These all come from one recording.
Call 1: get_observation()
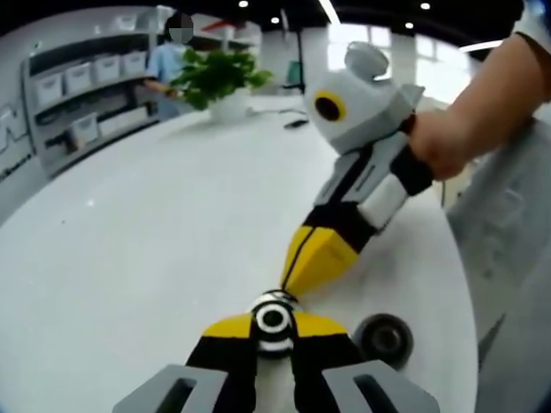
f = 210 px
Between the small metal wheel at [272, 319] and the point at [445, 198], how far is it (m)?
0.309

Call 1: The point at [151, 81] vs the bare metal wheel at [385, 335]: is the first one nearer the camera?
No

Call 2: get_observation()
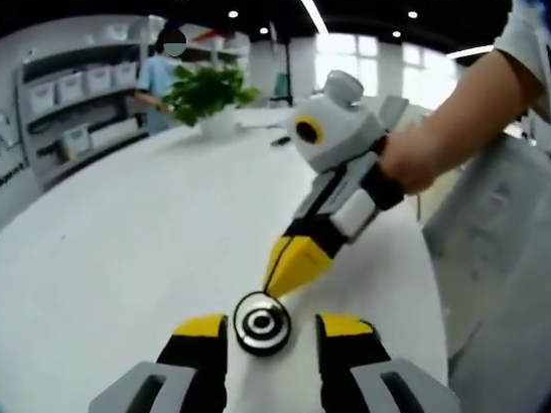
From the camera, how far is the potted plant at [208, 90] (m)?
0.636

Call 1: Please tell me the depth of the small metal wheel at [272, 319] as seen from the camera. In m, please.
0.117

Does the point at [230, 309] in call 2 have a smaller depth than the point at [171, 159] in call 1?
Yes

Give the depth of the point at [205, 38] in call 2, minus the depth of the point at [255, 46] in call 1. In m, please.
-0.821

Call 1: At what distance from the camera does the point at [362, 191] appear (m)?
0.124

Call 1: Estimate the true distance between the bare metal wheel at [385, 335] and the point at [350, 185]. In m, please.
0.113

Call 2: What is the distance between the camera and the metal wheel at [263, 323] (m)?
0.143

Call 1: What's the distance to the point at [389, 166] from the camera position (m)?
0.117

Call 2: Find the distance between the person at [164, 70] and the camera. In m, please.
1.344

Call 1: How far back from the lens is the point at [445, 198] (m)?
0.253

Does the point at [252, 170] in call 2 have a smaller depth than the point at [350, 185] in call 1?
No

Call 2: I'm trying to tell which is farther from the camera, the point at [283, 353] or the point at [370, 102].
point at [370, 102]

